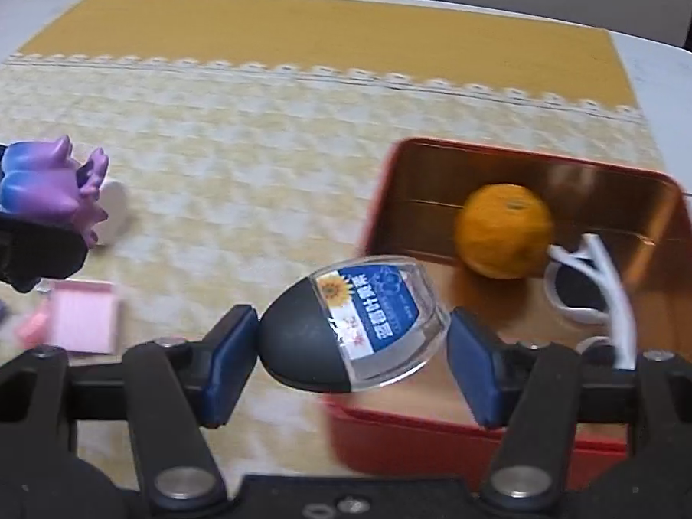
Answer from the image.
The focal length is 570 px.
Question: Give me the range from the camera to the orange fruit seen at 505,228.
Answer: 29.5 cm

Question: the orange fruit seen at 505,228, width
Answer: 5.5 cm

